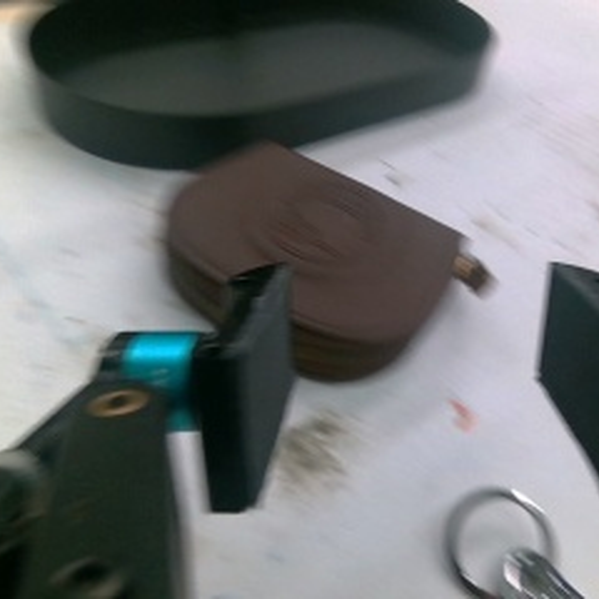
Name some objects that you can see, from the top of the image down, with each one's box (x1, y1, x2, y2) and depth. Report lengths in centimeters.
- black tray: [30, 0, 492, 167], 30.9 cm
- brown leather pouch: [167, 145, 487, 379], 19.2 cm
- metal key ring: [444, 487, 557, 599], 16.3 cm

